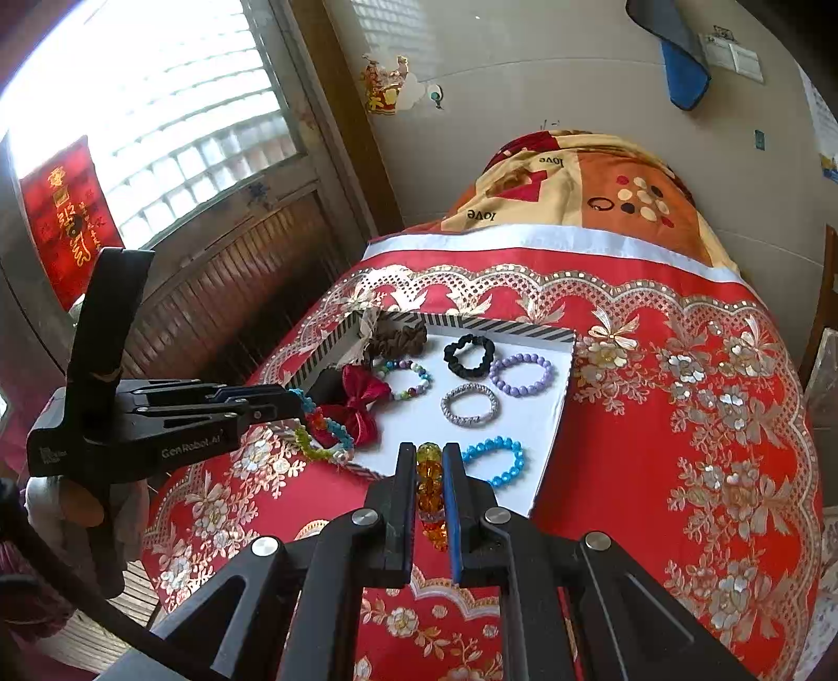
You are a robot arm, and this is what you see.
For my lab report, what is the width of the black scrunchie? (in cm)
6.0 centimeters
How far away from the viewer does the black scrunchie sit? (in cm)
36.6 centimeters
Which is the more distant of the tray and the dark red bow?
the dark red bow
